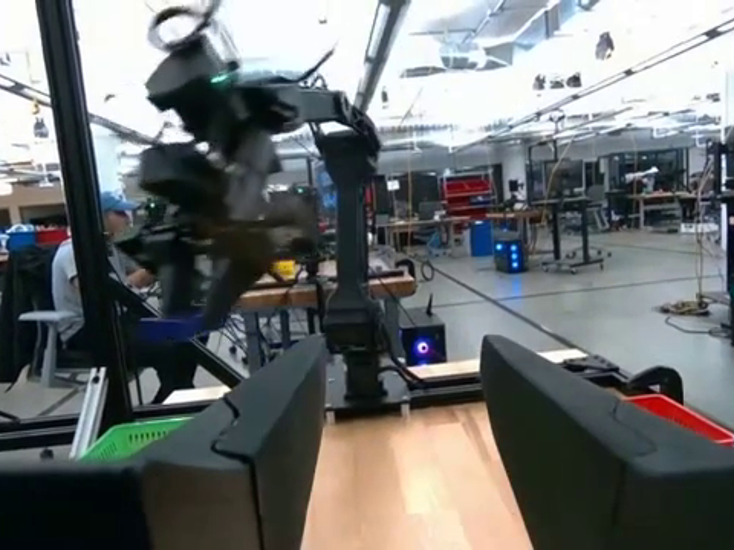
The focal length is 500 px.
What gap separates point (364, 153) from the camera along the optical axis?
0.71 m

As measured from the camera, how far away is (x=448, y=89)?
17.361 ft

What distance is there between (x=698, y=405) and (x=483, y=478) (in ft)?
7.89

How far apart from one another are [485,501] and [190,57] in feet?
1.59

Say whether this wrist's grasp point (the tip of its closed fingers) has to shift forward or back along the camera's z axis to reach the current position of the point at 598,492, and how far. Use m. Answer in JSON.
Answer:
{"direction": "back", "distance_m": 0.047}

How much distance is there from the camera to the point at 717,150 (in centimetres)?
347.2

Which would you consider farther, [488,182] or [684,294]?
[488,182]

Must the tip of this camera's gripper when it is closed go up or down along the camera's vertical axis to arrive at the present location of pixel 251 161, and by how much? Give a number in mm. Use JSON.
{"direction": "up", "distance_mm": 114}

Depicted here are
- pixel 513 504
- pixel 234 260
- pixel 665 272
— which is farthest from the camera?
pixel 665 272

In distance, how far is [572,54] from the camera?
5.08m

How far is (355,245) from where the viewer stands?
71.3 centimetres

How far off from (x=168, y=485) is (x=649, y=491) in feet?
0.16

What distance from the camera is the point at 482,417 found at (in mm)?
666

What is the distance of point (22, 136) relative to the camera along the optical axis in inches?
178.06

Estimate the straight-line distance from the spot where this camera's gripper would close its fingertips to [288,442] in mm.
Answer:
41

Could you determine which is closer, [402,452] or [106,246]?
[402,452]

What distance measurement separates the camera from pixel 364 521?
47.1 centimetres

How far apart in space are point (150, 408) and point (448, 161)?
5184 millimetres

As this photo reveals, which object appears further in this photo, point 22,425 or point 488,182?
point 488,182

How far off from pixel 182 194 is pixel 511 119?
5.46 metres

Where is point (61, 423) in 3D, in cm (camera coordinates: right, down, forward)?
(-45.3, 22.1, 73.1)

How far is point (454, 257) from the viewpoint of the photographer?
602.7cm

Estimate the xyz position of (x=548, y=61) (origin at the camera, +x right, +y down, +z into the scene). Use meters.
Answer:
(1.883, -2.218, 5.130)

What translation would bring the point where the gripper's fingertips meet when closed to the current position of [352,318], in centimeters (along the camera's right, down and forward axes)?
(-3.0, 4.3, 59.0)

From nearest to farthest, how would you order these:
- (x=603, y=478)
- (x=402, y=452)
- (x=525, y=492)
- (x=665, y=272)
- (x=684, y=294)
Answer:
(x=603, y=478)
(x=525, y=492)
(x=402, y=452)
(x=684, y=294)
(x=665, y=272)

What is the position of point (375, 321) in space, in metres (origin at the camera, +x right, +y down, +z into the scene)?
(0.012, 0.066, 0.705)

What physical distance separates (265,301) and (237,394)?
189.7cm
